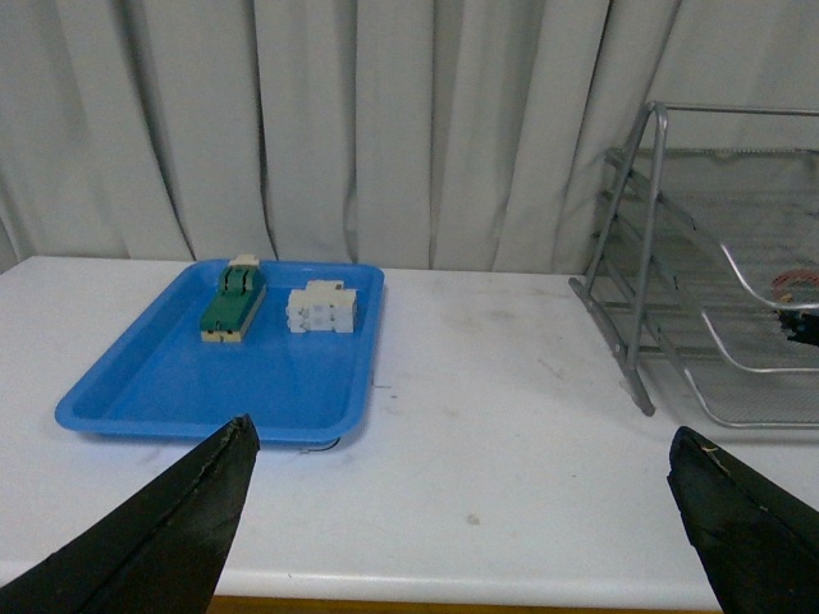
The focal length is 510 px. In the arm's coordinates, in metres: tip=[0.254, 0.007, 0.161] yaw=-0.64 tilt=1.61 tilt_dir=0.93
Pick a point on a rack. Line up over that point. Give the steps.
Rack: pixel (707, 252)
Going straight down, the gripper lands: below the image
Offset right in the image: about 0.231 m
Offset up in the image: about 0.297 m
Image right, in the arm's axes = (cos(yaw), sin(yaw)) = (cos(-0.64), sin(-0.64)) = (0.802, -0.597)
Image up, in the arm's axes = (-sin(yaw), cos(yaw)) = (0.597, 0.802)
Move = offset right * image right + offset up * image up = 0.231 * (0.802, -0.597) + 0.297 * (0.597, 0.802) = (0.363, 0.100) m
Target = tip + move = (0.254, 0.007) + (0.363, 0.100) = (0.617, 0.107) m
Length of the move = sqrt(0.363^2 + 0.100^2) = 0.377 m
Lined up before moving (within 0.02 m)? 0.377 >= 0.02, so no
